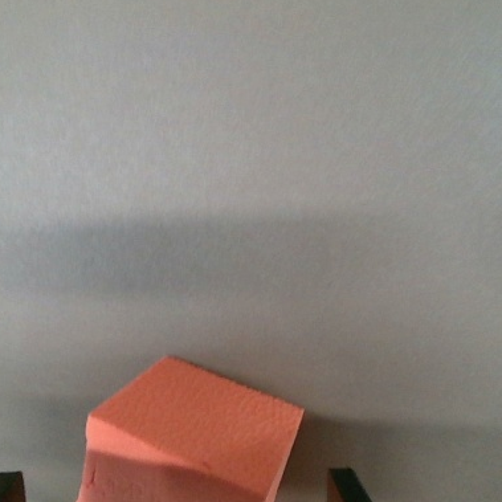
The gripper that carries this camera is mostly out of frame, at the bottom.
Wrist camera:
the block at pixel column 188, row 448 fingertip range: 0.6 inches
